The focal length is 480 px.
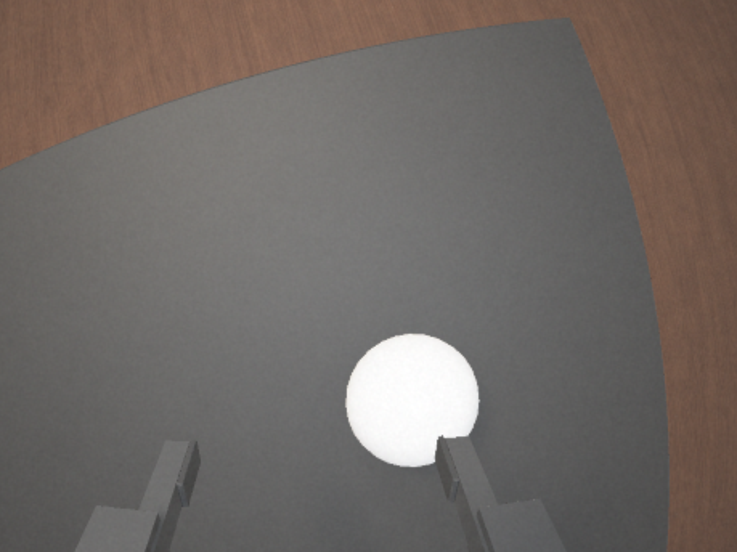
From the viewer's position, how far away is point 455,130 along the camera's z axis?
0.273m

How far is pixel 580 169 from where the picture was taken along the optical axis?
0.278 m

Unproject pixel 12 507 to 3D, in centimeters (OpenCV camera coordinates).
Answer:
(-25.3, 17.1, 25.3)

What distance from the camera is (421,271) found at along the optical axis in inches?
10.67

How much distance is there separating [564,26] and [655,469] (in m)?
0.306

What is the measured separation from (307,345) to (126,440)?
13.1 centimetres

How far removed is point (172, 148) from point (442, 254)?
169 mm

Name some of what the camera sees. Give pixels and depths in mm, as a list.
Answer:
- ball (411, 398): 205 mm

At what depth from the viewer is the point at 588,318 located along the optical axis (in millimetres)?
278

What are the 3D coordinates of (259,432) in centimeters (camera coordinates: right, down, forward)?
(-6.2, 9.1, 26.5)

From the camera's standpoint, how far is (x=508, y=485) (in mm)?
275

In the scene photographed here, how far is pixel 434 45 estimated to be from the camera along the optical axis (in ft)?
0.892

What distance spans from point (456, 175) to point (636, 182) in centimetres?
102.3

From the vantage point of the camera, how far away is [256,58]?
1010 millimetres

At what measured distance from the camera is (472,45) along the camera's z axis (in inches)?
10.77
